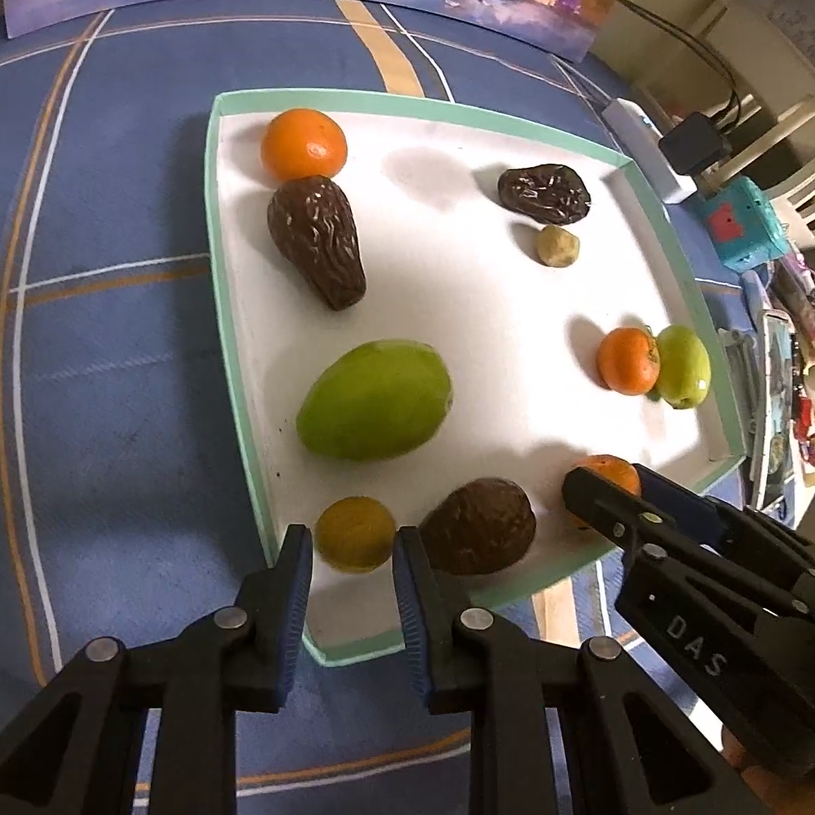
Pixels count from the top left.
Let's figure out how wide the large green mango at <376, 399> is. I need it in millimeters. It measures about 47 mm.
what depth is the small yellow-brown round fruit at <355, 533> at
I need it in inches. 4.8 in.
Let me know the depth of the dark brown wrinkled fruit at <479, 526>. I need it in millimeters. 134 mm from the camera.
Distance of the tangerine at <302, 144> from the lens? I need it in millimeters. Roughly 145 mm from the viewpoint.
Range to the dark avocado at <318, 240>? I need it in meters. About 0.143 m.
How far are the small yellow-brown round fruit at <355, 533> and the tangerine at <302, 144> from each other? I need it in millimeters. Just about 148 mm.
